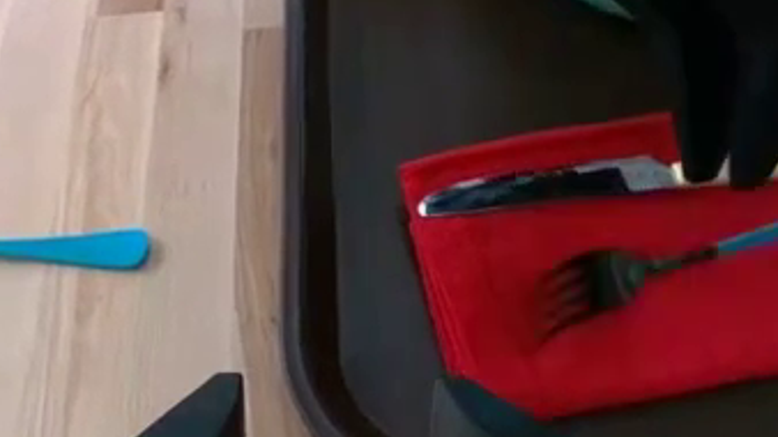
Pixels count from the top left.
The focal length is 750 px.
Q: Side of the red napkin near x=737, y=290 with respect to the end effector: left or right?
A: right
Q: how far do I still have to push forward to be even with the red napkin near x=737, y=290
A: 0.172 m
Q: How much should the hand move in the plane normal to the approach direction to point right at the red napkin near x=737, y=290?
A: right: 0.165 m, down: 0.044 m
